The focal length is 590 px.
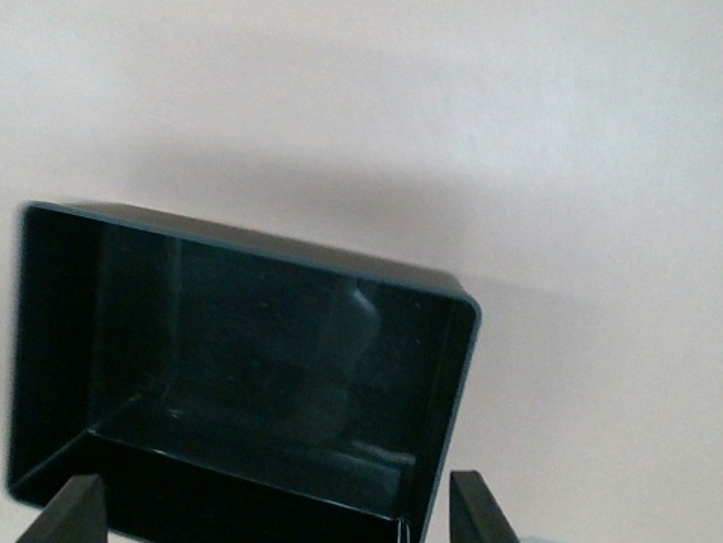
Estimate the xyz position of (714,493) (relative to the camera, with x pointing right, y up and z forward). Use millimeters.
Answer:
(266, -168, 460)

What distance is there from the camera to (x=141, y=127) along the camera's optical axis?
471mm

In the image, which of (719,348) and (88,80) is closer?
(719,348)

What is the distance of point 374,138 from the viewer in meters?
0.447

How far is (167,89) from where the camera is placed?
46.3 cm

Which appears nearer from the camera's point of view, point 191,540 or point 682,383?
point 191,540

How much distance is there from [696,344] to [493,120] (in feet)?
0.721

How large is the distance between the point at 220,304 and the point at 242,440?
0.122 meters

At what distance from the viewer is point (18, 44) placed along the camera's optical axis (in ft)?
1.553

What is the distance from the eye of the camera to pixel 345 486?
1.620ft

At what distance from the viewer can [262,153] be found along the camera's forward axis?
1.514 feet

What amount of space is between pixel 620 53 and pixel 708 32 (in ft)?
0.178

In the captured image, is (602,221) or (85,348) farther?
(85,348)

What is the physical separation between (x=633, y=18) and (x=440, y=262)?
211 millimetres

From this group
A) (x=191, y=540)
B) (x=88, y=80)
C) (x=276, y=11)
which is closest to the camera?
(x=191, y=540)

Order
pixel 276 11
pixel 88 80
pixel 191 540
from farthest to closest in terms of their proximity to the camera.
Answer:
pixel 88 80 > pixel 276 11 > pixel 191 540

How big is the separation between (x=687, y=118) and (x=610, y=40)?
75mm

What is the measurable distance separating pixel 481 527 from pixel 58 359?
16.98 inches

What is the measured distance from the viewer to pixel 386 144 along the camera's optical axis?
0.446 m

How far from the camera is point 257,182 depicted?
46.6cm

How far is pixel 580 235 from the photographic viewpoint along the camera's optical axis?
1.441ft

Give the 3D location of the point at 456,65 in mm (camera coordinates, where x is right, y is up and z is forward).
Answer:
(68, 149, 429)

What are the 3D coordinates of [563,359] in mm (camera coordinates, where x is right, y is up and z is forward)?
(153, -67, 458)
